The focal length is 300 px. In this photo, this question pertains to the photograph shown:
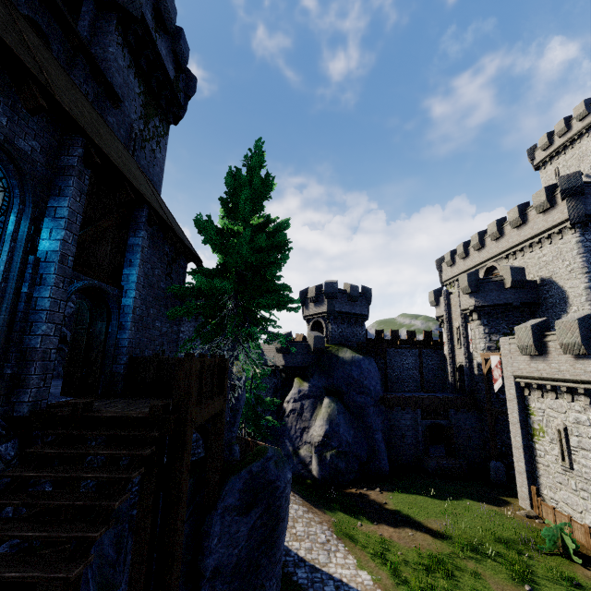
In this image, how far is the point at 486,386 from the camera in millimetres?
24359

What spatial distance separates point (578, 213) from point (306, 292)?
25152mm

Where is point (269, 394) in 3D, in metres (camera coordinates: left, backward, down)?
(2.95, -33.16, 11.14)

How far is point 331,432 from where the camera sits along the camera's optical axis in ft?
78.4

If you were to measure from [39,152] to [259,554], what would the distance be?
11382 mm

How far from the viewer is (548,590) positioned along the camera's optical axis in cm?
1227

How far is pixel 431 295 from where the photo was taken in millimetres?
35281

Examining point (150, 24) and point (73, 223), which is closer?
point (73, 223)

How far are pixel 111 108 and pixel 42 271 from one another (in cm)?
1099

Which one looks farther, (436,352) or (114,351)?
(436,352)

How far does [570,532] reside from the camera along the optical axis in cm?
1602

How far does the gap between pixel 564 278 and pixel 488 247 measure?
31.2ft

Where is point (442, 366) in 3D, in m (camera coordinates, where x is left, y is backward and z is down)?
(-17.34, -34.78, 8.31)

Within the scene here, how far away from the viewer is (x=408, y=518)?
57.2ft

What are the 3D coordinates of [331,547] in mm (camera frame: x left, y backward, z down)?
(-1789, -14492, 12341)

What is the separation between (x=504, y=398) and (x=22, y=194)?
107ft

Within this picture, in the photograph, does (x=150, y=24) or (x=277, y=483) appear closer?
(x=277, y=483)

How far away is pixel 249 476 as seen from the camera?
27.7ft

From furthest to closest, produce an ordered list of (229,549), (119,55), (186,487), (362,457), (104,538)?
(362,457)
(119,55)
(229,549)
(104,538)
(186,487)

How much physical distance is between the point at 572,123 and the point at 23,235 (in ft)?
173

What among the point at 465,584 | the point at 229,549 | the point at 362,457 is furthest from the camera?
the point at 362,457

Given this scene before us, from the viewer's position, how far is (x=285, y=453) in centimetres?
2503

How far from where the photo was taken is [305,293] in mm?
36312
